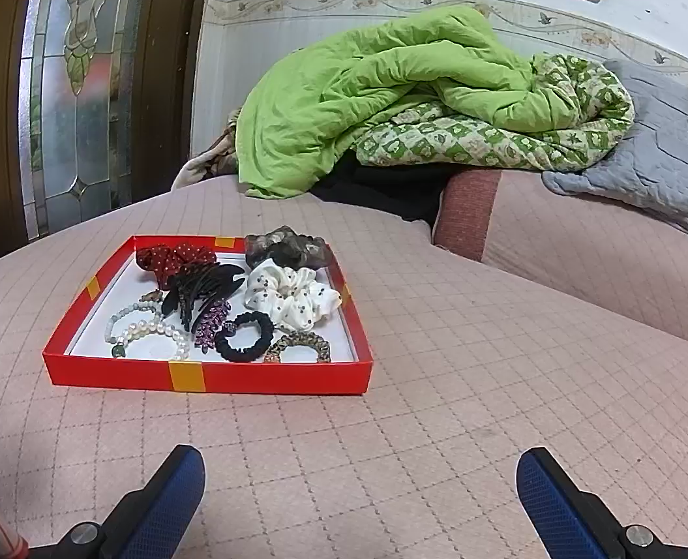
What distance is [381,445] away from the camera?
10.18 inches

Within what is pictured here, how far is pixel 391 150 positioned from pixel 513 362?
49.6 centimetres

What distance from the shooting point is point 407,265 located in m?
0.587

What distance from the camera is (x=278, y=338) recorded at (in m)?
0.336

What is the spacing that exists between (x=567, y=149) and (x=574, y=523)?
2.343 feet

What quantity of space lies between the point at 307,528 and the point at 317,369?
11.9cm

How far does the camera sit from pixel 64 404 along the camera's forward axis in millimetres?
235

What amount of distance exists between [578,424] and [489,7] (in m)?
0.951

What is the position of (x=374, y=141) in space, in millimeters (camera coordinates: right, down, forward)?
(58, -276, 765)

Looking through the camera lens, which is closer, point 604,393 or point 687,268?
point 604,393

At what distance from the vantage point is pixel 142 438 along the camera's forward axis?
22.6cm

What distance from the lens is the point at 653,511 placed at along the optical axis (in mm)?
204

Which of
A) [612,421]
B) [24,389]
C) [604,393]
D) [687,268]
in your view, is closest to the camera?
[24,389]

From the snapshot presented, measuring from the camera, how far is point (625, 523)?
19.7 centimetres

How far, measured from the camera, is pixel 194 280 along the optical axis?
36.1cm

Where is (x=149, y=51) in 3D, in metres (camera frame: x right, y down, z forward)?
(-0.555, -0.673, 0.920)

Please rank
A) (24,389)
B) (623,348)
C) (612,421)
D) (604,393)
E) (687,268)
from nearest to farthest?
(24,389) → (612,421) → (604,393) → (623,348) → (687,268)

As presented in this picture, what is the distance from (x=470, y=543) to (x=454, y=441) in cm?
9.0

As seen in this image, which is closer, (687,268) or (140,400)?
(140,400)

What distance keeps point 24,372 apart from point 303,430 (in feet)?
0.812

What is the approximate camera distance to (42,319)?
0.325 metres

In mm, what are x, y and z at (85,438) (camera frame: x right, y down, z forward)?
(-176, 99, 214)

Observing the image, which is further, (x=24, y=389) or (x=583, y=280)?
(x=583, y=280)
